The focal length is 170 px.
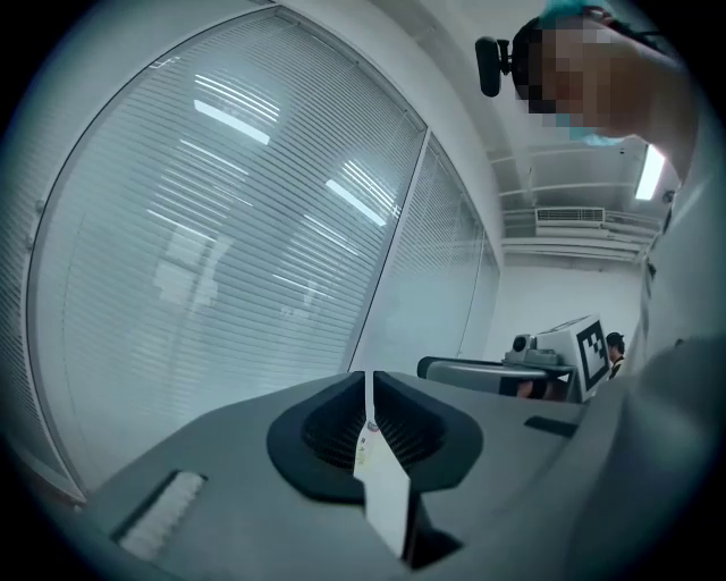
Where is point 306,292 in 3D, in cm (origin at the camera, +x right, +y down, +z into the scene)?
(-16.9, 0.8, 49.0)

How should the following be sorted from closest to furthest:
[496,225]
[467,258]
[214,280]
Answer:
[214,280] → [467,258] → [496,225]

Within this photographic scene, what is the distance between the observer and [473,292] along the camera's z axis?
4.305 ft

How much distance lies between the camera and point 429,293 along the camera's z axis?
87.9 cm

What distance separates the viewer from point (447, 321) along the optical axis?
104.9 cm

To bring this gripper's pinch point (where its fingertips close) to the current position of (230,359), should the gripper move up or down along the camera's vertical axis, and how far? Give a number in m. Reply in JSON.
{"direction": "down", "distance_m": 0.131}

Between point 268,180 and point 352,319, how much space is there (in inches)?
19.88

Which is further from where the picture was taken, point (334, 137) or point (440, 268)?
point (440, 268)

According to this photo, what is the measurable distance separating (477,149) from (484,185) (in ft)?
1.30

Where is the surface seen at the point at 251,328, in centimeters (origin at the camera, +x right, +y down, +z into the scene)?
(-29.8, 10.3, 39.9)

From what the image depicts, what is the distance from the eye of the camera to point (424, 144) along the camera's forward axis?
0.73 meters

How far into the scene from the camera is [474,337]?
58.37 inches

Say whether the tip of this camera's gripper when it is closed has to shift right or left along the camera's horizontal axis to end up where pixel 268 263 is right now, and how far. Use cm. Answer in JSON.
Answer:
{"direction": "left", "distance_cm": 25.9}

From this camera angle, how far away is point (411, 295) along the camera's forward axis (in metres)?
0.79

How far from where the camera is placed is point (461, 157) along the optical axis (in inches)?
39.65

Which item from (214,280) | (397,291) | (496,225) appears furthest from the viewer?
(496,225)

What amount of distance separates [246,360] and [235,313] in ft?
0.44

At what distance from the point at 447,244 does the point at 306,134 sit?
2.989 feet

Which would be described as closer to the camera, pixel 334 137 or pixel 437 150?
pixel 334 137

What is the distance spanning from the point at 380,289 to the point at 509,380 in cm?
53.4

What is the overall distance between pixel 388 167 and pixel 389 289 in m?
0.52

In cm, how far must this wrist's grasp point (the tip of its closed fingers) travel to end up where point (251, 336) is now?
43.0

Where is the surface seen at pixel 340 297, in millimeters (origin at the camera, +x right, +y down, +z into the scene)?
(-78, 28, 565)

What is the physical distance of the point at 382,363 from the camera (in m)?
0.72

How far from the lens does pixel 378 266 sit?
0.64m

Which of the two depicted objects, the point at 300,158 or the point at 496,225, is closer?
the point at 300,158

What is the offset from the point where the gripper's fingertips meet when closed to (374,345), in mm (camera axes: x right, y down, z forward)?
(36, 176, 570)
